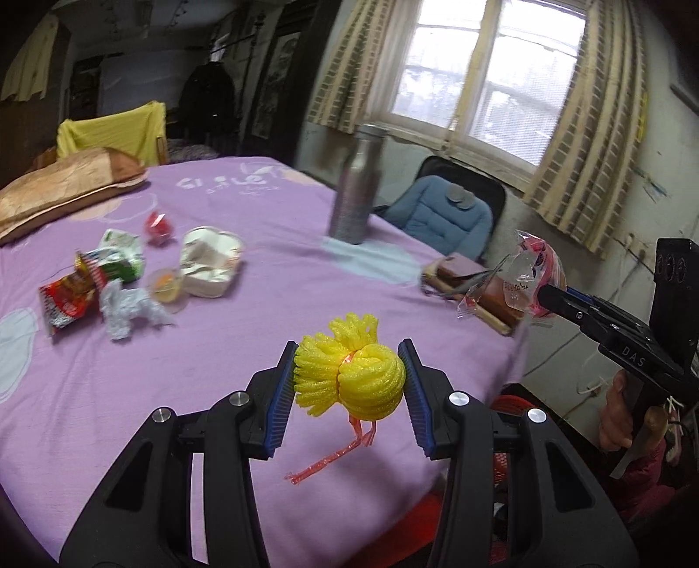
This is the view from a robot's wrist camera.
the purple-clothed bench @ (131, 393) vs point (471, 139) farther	Point (471, 139).
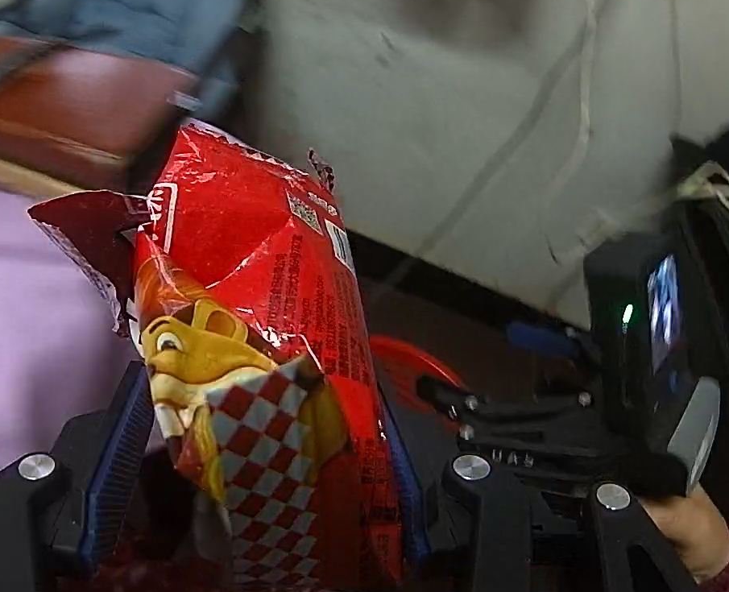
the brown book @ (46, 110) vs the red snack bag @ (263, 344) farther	The brown book.
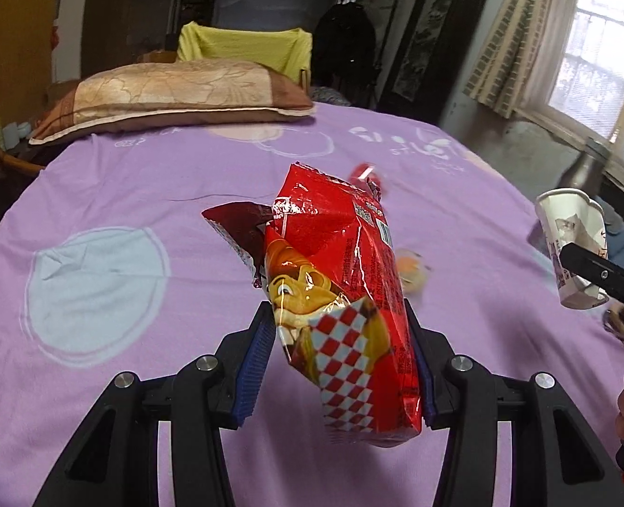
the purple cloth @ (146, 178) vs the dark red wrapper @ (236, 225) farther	The purple cloth.
